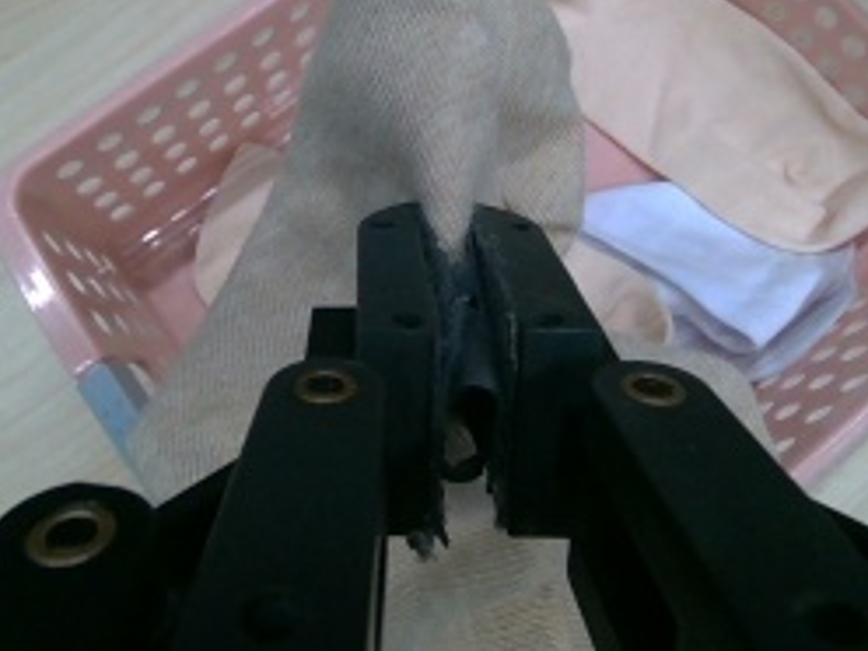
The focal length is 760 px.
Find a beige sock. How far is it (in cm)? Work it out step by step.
Pixel: (701, 89)
Endpoints: (635, 152), (745, 16)
Size in pixels = √((745 - 635)² + (152 - 16)²) = 175 px
Real size ≈ 7.6 cm
Depth = focal length · real size / size in pixels = 760 · 7.6 / 175 = 33.0 cm
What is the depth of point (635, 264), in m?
0.274
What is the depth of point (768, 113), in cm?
31.1
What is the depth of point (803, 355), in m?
0.271
